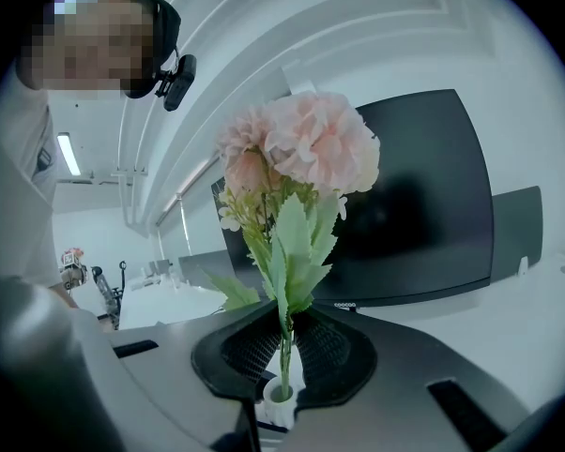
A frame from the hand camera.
Question: What's the depth to the spot at pixel <226, 238>? [millimeters] Answer in JSON.
Answer: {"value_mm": 411}

Question: For this image, determine the depth of the spot at pixel <350, 208>. [millimeters] Answer in JSON.
Answer: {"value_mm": 230}

Question: From this vantage point, how far off is the spot at pixel <399, 263>? [millimeters] Answer in JSON.
Answer: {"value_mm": 200}

Question: Along the viewing direction, how far away is the spot at pixel <193, 113>? [millimeters] Answer in JSON.
Answer: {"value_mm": 781}

Question: I wonder if the spot at pixel <252, 323> is further away from the camera than the spot at pixel <186, 280>. Answer in JSON.
Answer: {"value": false}

Question: Tell me how far into the scene the spot at pixel <405, 135> sits, measured from the camera. [millimeters] Answer in JSON.
Answer: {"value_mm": 160}

Question: Calculate the distance from the spot at pixel <405, 135> to the spot at pixel <226, 238>. [millimeters] Answer in JSON.
Answer: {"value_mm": 480}

